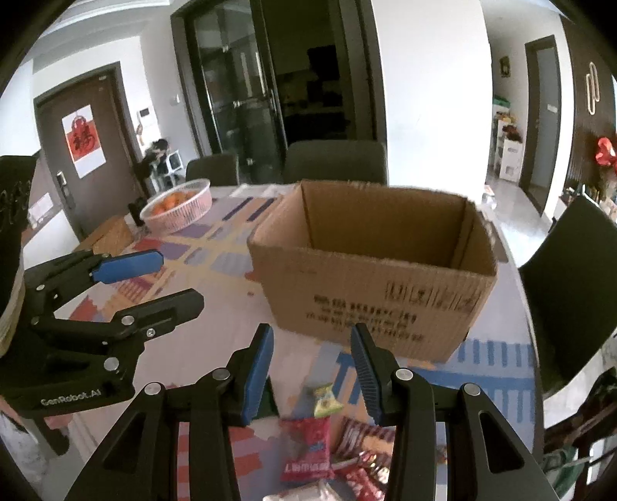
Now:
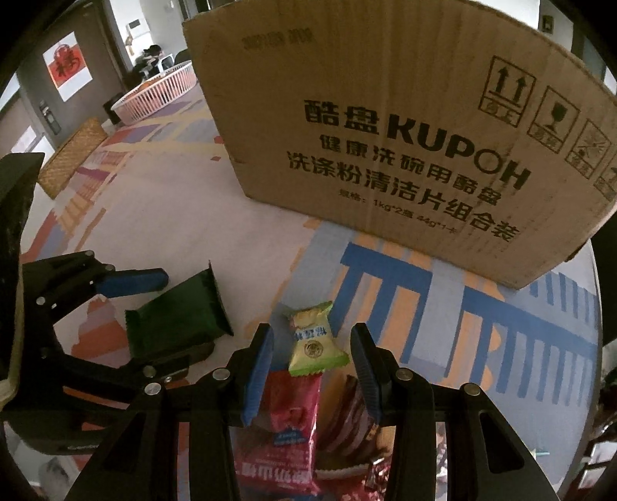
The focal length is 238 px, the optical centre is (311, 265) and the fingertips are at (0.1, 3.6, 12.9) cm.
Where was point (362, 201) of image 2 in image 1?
[344, 332]
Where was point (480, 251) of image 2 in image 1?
[410, 348]
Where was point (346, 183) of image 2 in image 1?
[335, 325]
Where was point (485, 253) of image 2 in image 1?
[413, 348]
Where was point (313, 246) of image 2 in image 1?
[320, 355]
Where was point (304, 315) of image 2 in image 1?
[319, 389]
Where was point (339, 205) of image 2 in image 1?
[332, 333]
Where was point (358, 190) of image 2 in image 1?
[341, 328]
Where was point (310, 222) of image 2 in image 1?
[317, 341]
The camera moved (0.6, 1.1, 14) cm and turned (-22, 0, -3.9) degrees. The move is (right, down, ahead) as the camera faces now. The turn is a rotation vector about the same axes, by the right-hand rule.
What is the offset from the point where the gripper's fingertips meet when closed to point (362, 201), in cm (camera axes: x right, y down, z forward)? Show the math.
Same point in image 1: (344, 332)
Lens distortion: too large to triangulate
Estimated depth ~ 13.0 cm
Right of the camera ~ 2.9 cm
Down from the camera ~ -3.7 cm
From the fingertips = (right, down, depth) - fingertips = (2.9, -3.7, 13.0) - (0.1, 3.6, 12.9) = (2.8, -7.3, 0.1) cm
If I closed now, would that point be between the fingertips? no
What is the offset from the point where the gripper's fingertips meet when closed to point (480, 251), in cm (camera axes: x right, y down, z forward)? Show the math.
Same point in image 1: (410, 348)
Lens distortion: too large to triangulate
Estimated depth ~ 11.5 cm
Right of the camera ~ 10.0 cm
Down from the camera ~ -0.8 cm
From the fingertips = (right, down, depth) - fingertips = (10.0, -0.8, 11.5) - (0.1, 3.6, 12.9) = (9.9, -4.4, -1.4) cm
If I closed now, would that point be between the fingertips? no
